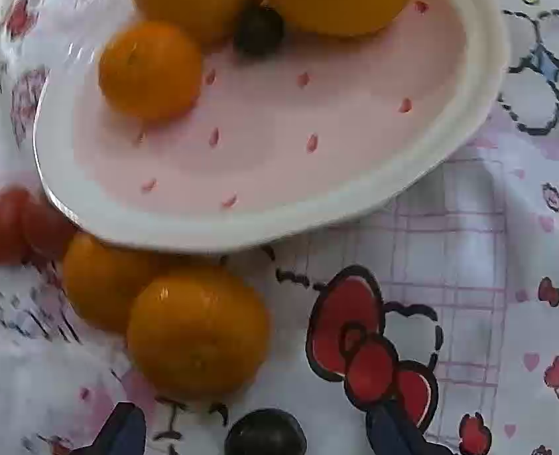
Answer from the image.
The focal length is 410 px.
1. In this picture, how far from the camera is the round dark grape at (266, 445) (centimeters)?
11.0 centimeters
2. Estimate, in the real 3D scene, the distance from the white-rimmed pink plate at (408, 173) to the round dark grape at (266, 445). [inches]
3.5 inches
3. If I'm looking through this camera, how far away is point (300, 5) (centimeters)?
14.0 centimeters
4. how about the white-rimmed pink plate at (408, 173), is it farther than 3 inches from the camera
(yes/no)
yes
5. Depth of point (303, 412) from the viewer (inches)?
4.7 inches
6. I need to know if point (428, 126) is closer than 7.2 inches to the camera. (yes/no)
yes
